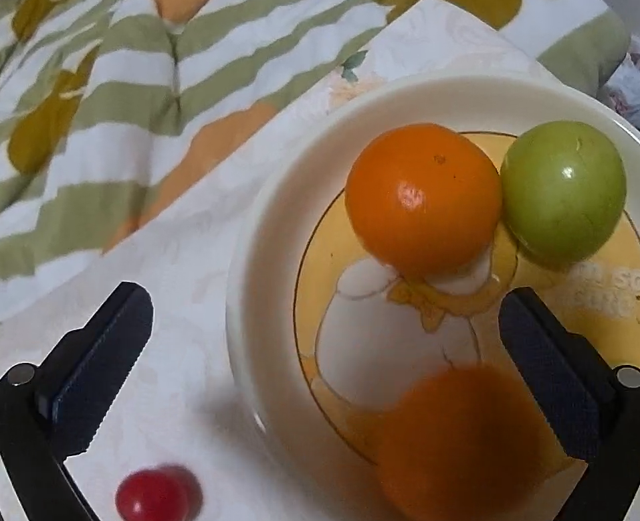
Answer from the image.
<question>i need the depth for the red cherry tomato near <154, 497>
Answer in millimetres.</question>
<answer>138 millimetres</answer>
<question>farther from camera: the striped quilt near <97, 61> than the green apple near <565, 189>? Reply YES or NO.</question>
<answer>YES</answer>
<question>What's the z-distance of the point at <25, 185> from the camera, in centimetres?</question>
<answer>47.0 centimetres</answer>
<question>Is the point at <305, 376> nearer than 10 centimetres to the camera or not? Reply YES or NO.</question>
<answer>NO</answer>
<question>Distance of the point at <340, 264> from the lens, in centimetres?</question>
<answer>17.6 centimetres</answer>
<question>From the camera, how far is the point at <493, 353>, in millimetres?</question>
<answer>154 millimetres</answer>
